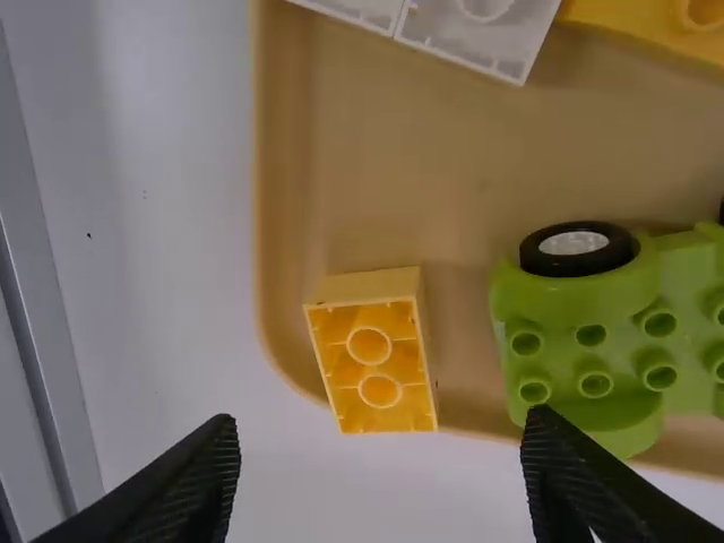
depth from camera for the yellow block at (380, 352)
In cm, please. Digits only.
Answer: 13.1
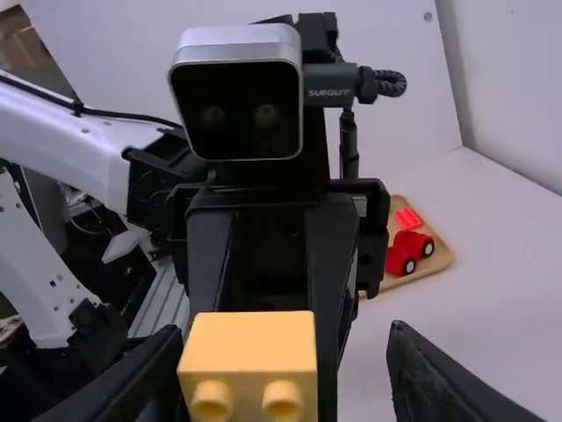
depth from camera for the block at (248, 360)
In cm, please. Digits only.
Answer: 7.8
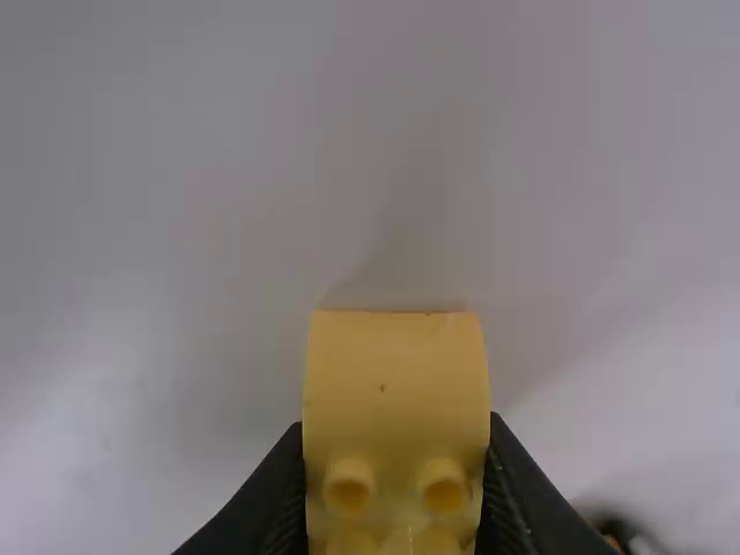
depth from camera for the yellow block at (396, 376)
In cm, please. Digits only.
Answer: 7.8
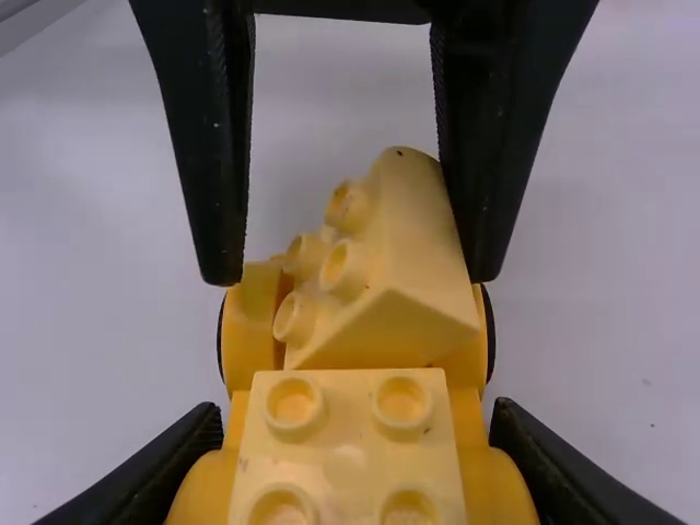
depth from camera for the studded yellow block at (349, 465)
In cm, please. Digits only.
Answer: 6.0
